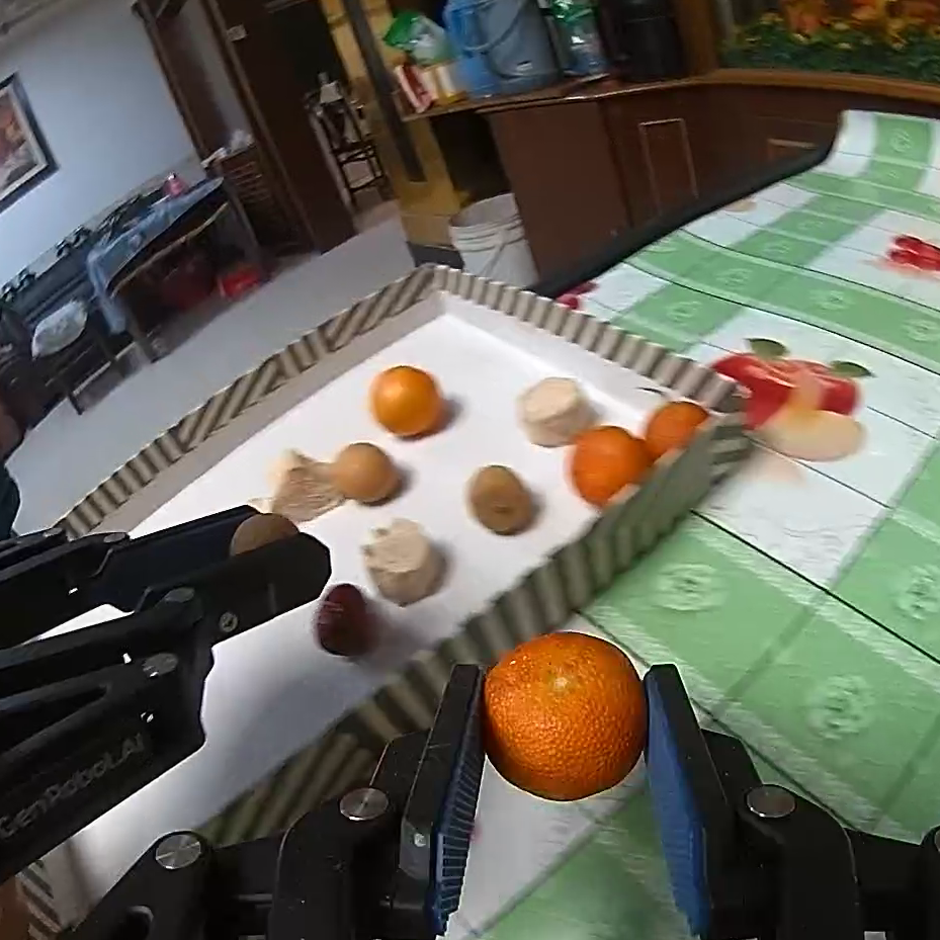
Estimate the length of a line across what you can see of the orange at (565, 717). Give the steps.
Real span ≈ 3.2 cm
Edges: (565, 632), (565, 801)
Span in pixels = 801 − 632 = 169 px
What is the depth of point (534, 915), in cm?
14.9
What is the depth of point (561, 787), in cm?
10.6
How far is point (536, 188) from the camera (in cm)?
152.0
